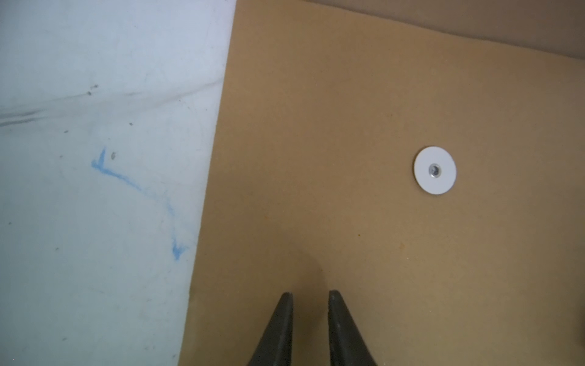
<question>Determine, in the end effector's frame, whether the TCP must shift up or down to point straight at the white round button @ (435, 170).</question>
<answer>You'd move up.</answer>
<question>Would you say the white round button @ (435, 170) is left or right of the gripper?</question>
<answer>Right, judging by the image.</answer>
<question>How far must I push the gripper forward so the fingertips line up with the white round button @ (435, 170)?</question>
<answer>1.6 in in the pointing direction.</answer>
